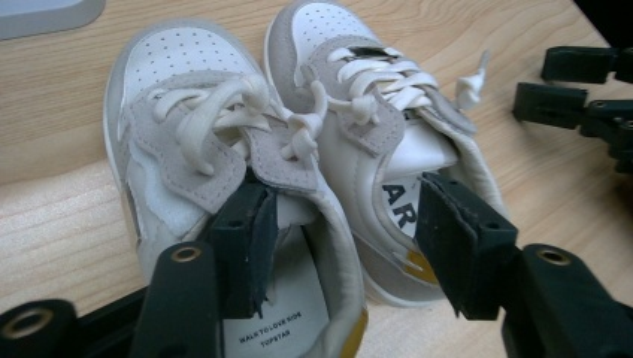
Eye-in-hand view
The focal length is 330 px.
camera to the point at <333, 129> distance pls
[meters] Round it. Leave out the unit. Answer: 0.10
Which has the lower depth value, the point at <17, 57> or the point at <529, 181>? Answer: point at <17, 57>
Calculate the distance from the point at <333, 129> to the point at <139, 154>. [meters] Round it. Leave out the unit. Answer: 0.06
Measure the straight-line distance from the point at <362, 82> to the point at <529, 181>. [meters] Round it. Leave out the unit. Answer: 0.17
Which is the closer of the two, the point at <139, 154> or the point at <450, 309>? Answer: point at <139, 154>
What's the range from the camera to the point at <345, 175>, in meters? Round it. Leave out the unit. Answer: 0.10
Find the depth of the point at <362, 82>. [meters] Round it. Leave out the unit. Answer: 0.10
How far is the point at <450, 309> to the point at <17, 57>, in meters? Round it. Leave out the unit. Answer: 0.24
